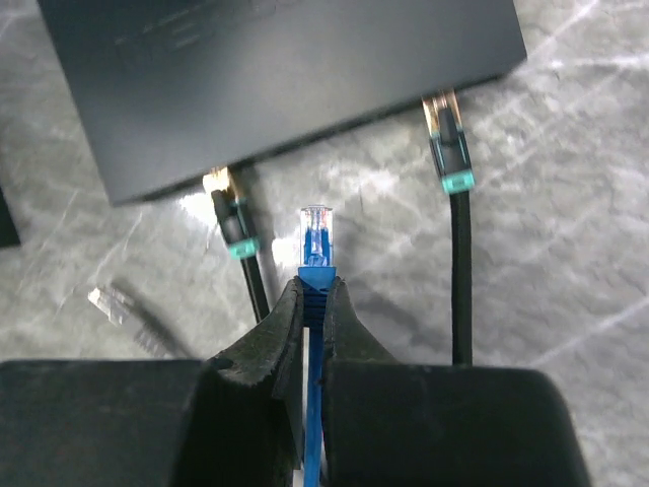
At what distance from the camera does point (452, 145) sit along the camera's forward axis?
0.141m

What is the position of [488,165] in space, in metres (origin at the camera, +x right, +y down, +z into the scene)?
(0.062, -0.030, 0.157)

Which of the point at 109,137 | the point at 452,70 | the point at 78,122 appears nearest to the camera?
the point at 452,70

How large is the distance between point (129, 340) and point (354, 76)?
0.522ft

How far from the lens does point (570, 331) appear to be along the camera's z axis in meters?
0.161

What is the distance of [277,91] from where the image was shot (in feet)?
0.464

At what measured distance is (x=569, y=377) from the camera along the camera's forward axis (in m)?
0.164

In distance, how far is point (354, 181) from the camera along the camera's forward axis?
0.542 feet

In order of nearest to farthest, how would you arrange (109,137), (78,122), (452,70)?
(452,70) → (109,137) → (78,122)

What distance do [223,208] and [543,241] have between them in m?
0.127

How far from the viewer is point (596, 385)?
16.3cm

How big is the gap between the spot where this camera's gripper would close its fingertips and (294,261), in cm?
2.9

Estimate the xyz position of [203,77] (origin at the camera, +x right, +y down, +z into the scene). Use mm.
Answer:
(-47, -59, 144)

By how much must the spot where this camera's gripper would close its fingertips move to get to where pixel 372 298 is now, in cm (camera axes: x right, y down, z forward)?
(2.3, 0.6, 2.2)

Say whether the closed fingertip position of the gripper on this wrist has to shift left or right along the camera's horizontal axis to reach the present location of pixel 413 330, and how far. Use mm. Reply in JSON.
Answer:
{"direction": "right", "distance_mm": 40}

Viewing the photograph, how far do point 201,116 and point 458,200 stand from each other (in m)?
0.100

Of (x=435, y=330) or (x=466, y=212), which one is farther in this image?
(x=435, y=330)

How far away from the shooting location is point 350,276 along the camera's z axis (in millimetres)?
171

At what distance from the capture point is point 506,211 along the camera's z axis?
0.158m

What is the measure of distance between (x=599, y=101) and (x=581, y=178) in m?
0.028

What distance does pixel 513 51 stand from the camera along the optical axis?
0.128 metres

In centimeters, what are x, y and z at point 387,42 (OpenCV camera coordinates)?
(1.9, -6.7, 13.3)

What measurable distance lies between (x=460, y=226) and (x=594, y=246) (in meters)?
0.057

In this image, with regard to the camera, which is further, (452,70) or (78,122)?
(78,122)

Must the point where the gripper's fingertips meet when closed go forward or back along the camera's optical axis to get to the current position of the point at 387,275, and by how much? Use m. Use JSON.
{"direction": "forward", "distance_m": 0.020}

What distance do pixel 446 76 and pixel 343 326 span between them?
0.296 ft

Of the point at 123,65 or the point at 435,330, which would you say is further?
the point at 435,330
